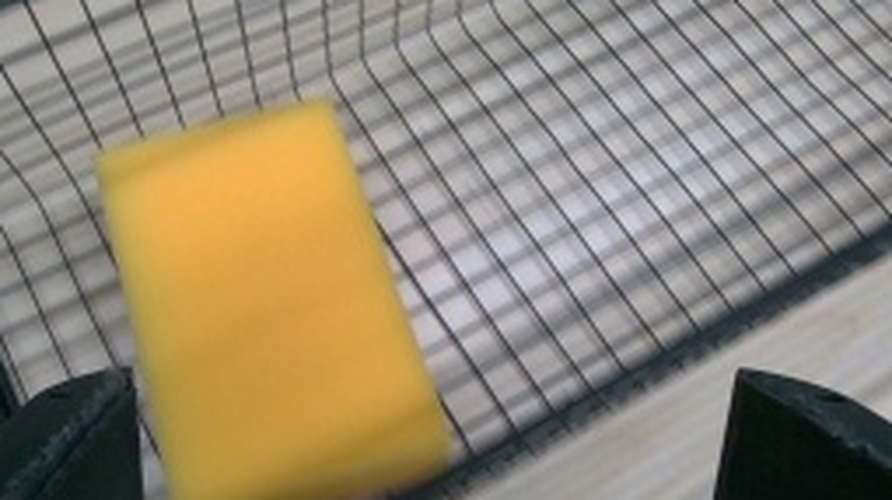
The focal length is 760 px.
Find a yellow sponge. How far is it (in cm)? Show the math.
Position in the image: (299, 421)
Edges: (137, 351), (390, 282)
Size in pixels = sqrt((390 - 137)^2 + (351 - 282)^2) = 262 px
Actual size: about 6.4 cm
Depth = focal length * actual size / size in pixels = 760 * 6.4 / 262 = 18.6 cm
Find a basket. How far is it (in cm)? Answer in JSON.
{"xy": [666, 127], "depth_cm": 25.0}
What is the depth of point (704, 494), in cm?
21.1
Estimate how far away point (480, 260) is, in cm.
23.4
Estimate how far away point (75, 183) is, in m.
0.240
